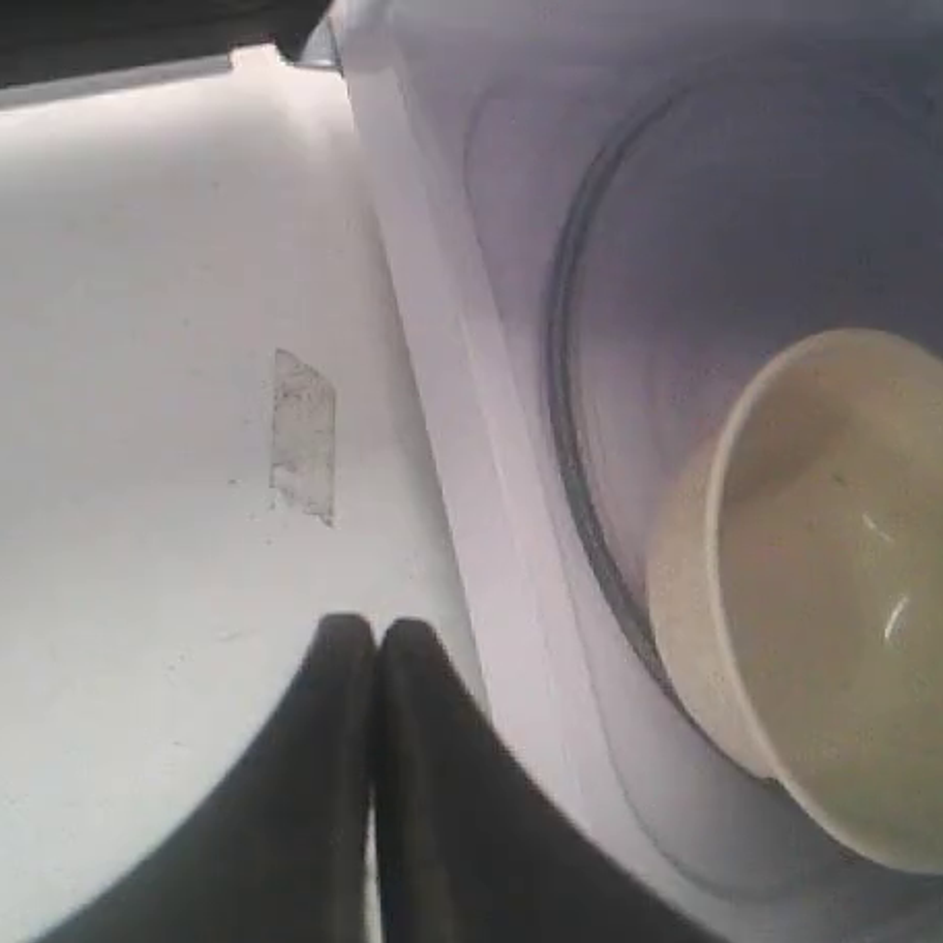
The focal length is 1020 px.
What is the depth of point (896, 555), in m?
0.318
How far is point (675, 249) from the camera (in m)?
0.338
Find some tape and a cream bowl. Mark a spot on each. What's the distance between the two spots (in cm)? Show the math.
Tape: pixel (307, 431), depth ≈ 30.5 cm
Cream bowl: pixel (871, 602), depth ≈ 31.8 cm
Difference in the image plane ≈ 18.2 cm
Depth difference = 31.8 - 30.5 = 1.3 cm
Straight-line distance = √(difference in the image plane² + depth difference²) = √(18.2² + 1.3²) = 18.2 cm
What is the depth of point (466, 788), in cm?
8.3
